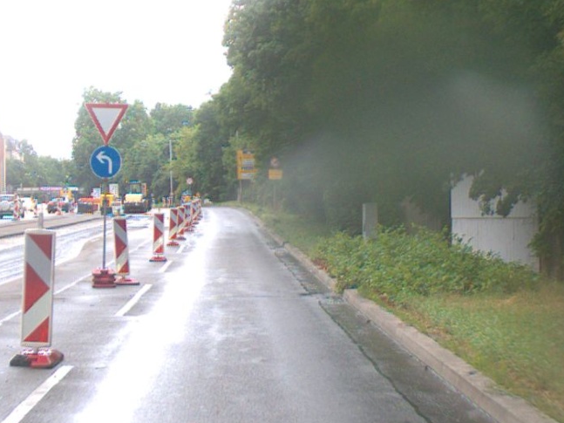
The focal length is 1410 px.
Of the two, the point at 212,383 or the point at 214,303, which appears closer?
the point at 212,383

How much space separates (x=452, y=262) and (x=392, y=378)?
31.6 feet

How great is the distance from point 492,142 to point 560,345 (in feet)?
43.2

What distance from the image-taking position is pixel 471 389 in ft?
37.9

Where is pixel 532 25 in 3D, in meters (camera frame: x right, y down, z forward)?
(3.64, -2.57, 20.48)

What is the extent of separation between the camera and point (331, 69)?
1615 inches

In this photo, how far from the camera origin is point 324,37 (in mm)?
45817

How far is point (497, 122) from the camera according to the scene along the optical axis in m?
25.2

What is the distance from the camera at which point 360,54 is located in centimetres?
3991

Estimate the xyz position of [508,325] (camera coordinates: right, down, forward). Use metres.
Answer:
(2.29, 1.11, 14.27)

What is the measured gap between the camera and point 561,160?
2354cm

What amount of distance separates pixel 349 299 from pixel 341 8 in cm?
1948

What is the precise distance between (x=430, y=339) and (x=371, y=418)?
15.1 feet

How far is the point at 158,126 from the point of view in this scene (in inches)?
1050

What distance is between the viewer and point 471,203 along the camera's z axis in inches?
1388

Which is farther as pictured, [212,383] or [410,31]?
[410,31]

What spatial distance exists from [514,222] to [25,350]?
22.1 metres

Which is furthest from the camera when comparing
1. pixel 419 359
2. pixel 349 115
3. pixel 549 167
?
pixel 349 115

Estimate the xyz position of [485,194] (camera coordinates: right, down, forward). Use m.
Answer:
(4.74, -0.40, 32.80)

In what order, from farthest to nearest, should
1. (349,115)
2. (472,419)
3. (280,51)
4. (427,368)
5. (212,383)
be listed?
(280,51)
(349,115)
(427,368)
(212,383)
(472,419)

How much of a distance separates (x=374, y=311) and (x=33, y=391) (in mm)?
8889

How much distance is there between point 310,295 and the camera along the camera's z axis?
2369 centimetres

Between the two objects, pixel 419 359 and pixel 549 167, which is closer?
pixel 419 359
